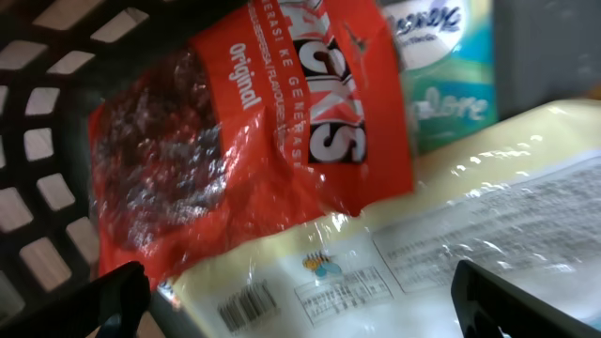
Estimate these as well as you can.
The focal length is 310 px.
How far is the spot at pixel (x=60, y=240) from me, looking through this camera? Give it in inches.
About 6.4 inches from the camera.
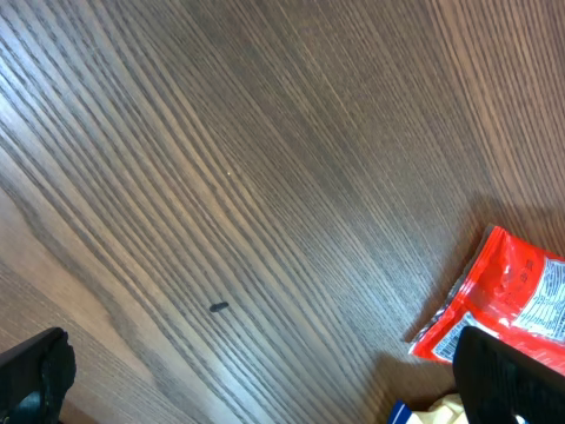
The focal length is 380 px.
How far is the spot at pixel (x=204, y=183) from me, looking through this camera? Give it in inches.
About 8.3 inches from the camera.
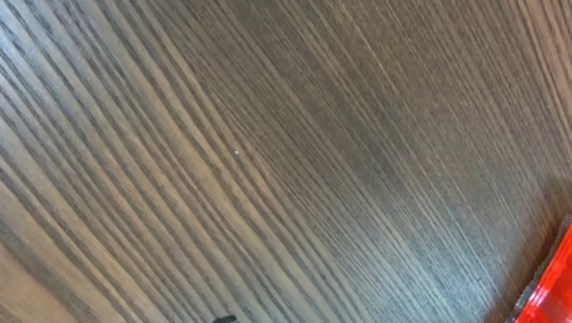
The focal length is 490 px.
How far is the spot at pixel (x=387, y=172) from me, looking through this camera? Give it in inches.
About 8.6 inches from the camera.
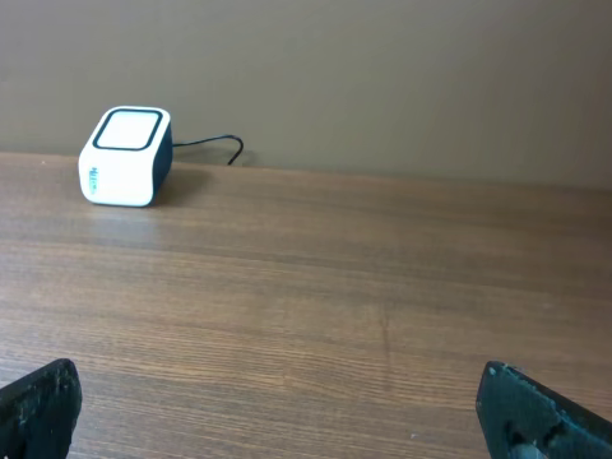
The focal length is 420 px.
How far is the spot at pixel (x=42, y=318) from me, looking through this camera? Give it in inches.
About 12.6 inches from the camera.
